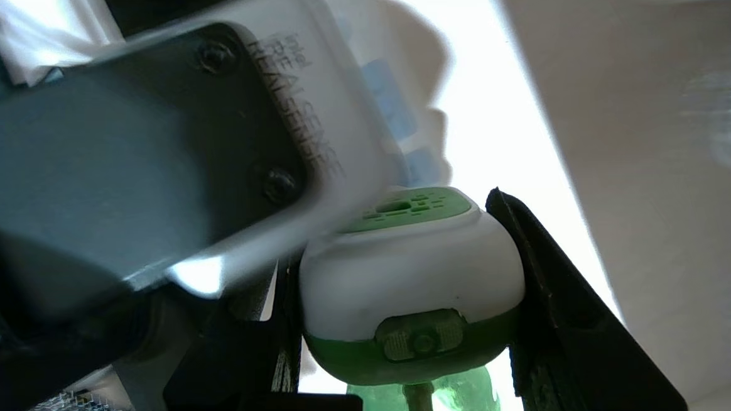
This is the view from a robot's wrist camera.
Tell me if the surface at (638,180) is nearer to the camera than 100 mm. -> No
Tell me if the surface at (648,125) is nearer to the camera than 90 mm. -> No
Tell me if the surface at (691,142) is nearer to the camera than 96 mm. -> No
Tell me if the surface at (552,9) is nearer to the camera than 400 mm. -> Yes
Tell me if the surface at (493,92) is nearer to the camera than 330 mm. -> Yes
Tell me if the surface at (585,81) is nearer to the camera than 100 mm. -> No
